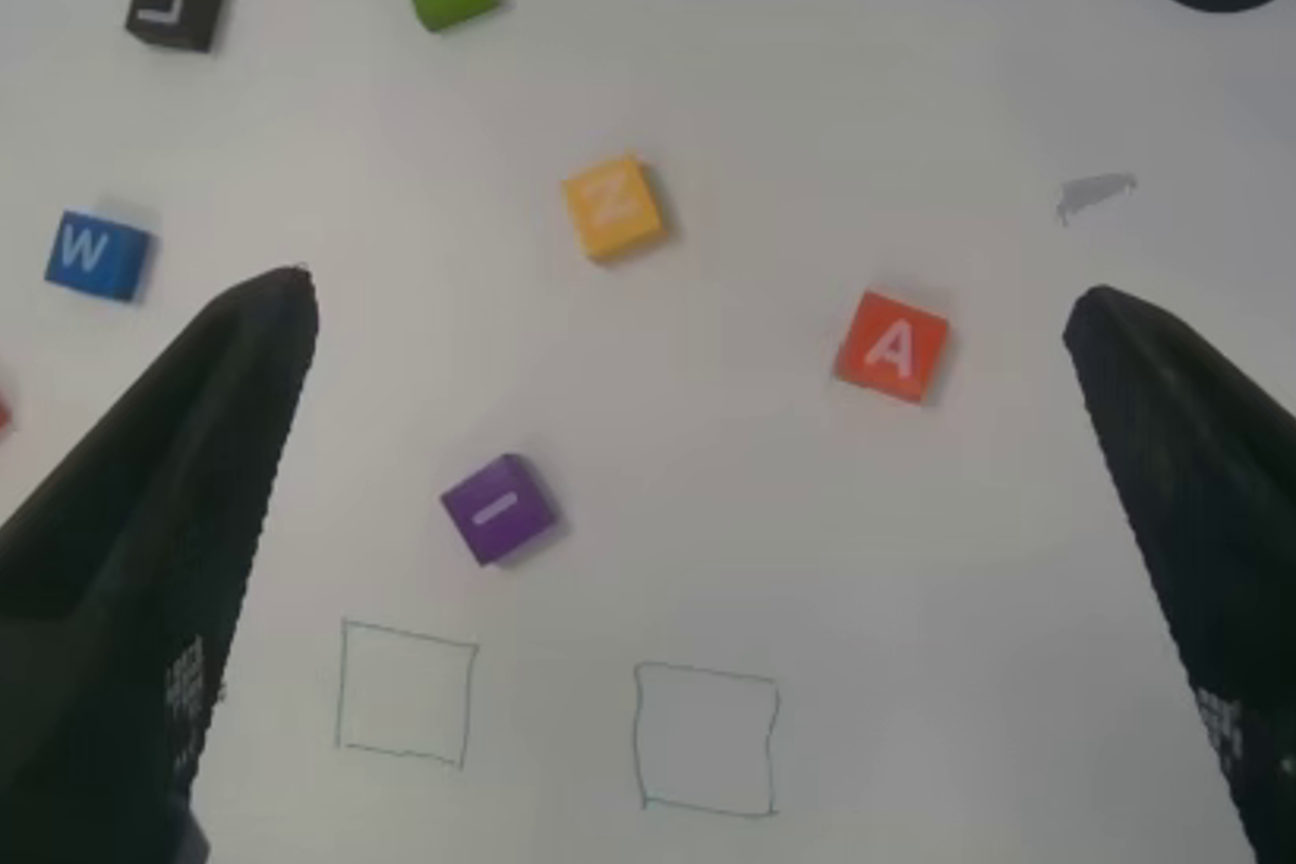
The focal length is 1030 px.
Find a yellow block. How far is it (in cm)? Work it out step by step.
Position in the image: (613, 206)
Opposite edges: (598, 169), (630, 251)
Size in pixels = √((630 − 598)² + (251 − 169)²) = 88 px
True size ≈ 3.2 cm
Distance from the camera = focal length × true size / size in pixels = 1030 × 3.2 / 88 = 37.5 cm
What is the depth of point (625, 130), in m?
0.38
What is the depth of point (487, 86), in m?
0.39
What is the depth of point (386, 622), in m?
0.38
